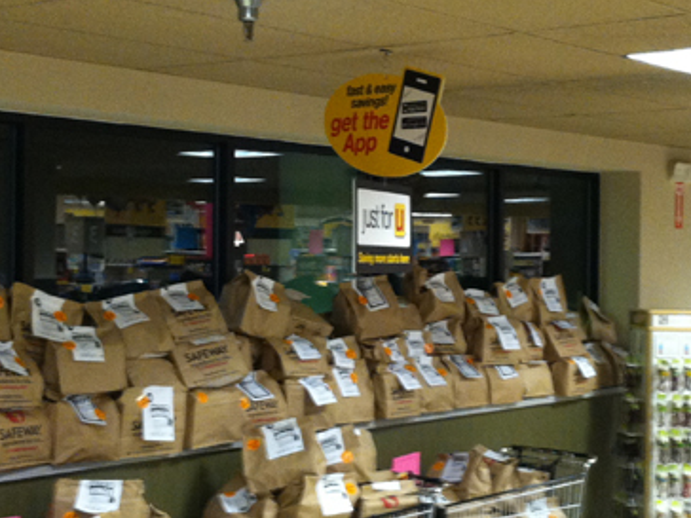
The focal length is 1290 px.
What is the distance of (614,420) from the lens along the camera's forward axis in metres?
8.00

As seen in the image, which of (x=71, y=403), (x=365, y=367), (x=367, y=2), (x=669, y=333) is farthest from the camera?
(x=669, y=333)

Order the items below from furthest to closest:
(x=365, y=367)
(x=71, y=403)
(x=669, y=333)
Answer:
(x=669, y=333) > (x=365, y=367) > (x=71, y=403)

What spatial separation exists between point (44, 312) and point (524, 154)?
362 centimetres

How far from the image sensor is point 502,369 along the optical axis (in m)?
6.93

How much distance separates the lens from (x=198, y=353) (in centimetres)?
541

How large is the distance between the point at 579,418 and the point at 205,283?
2.70 meters

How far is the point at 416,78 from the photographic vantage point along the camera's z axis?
5009 mm

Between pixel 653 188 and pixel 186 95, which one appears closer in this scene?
pixel 186 95

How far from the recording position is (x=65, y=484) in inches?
186

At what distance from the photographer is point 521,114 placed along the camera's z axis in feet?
23.4

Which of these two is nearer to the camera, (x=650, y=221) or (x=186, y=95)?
(x=186, y=95)

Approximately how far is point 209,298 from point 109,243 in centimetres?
53

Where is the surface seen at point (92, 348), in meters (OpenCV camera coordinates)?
(-0.98, 0.35, 5.06)

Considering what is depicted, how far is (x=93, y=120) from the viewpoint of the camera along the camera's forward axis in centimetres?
566

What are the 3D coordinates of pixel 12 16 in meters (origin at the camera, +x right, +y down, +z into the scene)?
(-1.12, -0.82, 4.42)

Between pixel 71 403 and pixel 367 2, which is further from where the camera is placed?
pixel 71 403

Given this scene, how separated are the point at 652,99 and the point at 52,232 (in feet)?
9.98

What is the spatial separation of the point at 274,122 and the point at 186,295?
3.74ft

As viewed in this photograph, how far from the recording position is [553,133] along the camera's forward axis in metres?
7.96

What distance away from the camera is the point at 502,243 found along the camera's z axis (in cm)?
784

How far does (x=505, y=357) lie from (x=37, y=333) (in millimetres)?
2855

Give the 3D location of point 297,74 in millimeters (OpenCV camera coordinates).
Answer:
(-214, -819, 5752)
